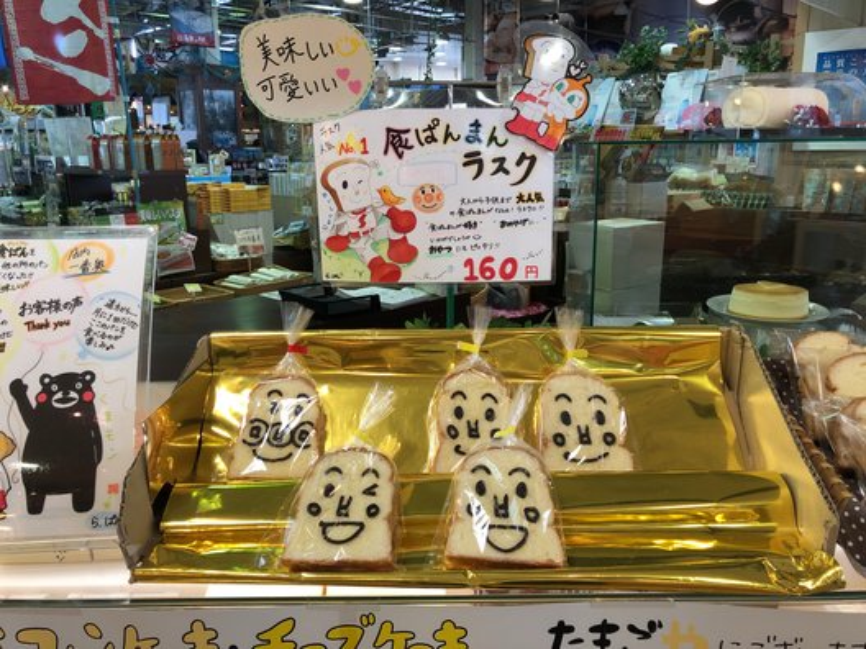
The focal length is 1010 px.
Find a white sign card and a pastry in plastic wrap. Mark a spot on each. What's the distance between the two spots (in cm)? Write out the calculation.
White sign card: at (432, 199), depth ≈ 99.5 cm
Pastry in plastic wrap: at (468, 403), depth ≈ 91.2 cm
Offset across the image ≈ 19.8 cm
Depth offset = 99.5 - 91.2 = 8.3 cm
Total distance = sqrt(offset across the image^2 + depth offset^2) = sqrt(19.8^2 + 8.3^2) = 21.5 cm
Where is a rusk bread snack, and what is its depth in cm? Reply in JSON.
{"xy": [348, 503], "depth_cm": 78.6}
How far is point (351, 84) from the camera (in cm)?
92.9
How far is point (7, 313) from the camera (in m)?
0.822
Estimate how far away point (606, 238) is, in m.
1.116
